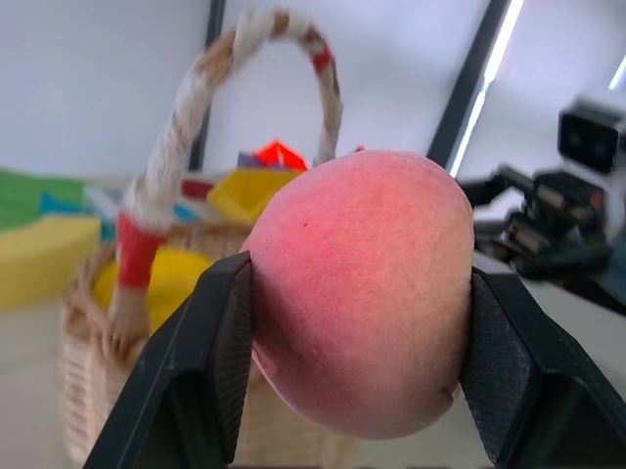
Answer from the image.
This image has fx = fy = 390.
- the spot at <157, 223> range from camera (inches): 6
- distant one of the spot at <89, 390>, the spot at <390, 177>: spot at <89, 390>
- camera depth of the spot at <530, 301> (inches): 3
